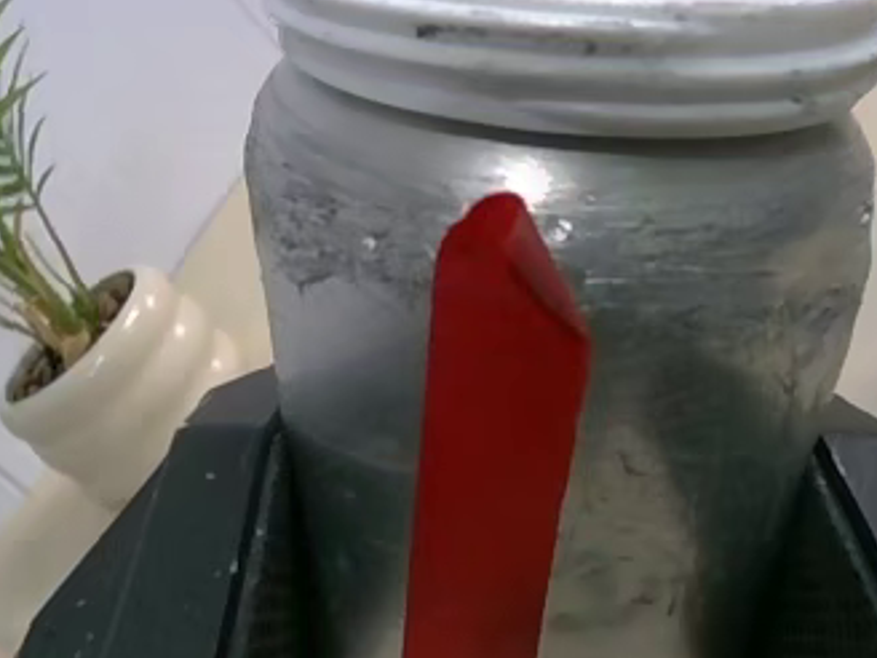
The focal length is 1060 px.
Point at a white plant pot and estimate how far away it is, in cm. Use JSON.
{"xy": [100, 421], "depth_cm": 48.8}
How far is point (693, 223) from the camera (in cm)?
6.1
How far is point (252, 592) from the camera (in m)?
0.066
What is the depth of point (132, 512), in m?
0.069
